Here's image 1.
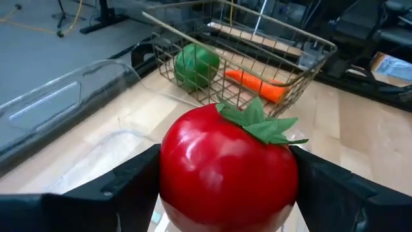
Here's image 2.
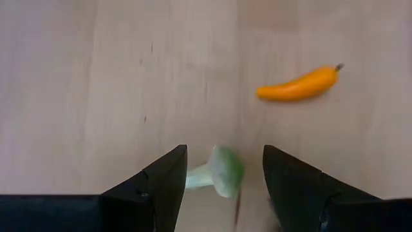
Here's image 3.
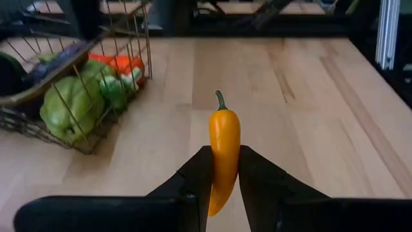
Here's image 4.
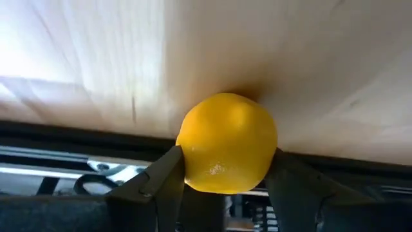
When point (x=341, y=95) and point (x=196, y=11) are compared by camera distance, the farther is point (x=341, y=95).
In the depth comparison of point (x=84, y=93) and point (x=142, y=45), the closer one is point (x=142, y=45).
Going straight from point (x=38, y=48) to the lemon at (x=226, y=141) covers nine centimetres.
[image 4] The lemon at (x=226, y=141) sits nine centimetres from the camera.
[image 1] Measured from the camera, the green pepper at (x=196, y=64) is thirty-seven centimetres away.
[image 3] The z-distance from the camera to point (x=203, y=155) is nine centimetres.
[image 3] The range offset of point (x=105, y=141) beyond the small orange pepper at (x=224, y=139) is seventeen centimetres.
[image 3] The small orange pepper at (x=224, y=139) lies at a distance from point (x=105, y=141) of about twenty-two centimetres.
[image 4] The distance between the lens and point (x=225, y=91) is eleven centimetres.
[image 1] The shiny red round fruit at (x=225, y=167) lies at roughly eight centimetres from the camera.
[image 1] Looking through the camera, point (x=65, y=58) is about one hundred ninety-three centimetres away.
